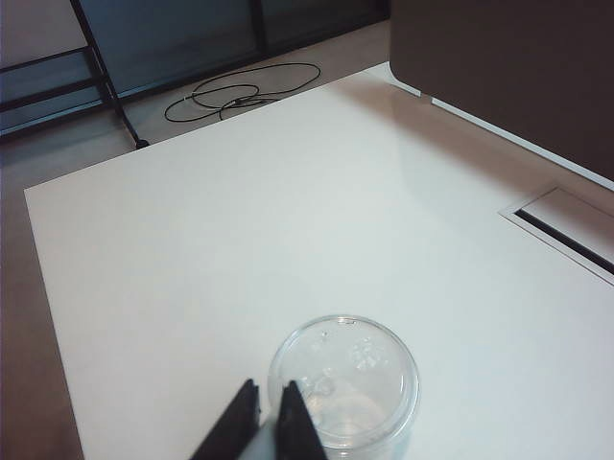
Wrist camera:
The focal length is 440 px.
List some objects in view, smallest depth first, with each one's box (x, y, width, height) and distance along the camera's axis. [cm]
- clear plastic container: [268, 315, 151, 145], 27.3 cm
- dark desk divider panel: [390, 0, 224, 180], 60.2 cm
- black metal stand: [0, 0, 150, 149], 229.9 cm
- dark desk divider panel: [81, 0, 176, 93], 260.4 cm

